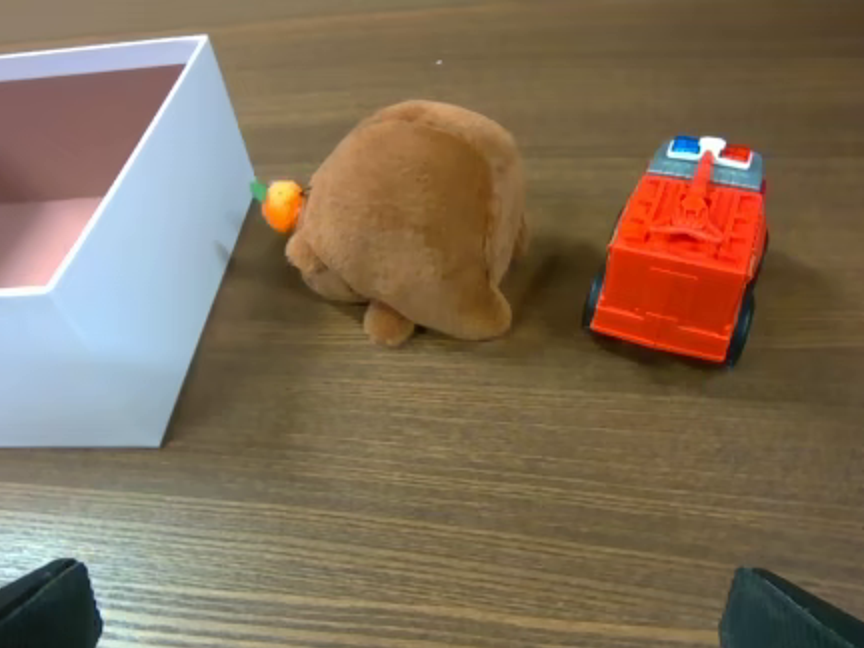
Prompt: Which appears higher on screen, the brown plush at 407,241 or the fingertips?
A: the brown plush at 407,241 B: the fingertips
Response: A: the brown plush at 407,241

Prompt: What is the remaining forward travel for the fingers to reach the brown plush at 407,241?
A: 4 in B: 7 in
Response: B: 7 in

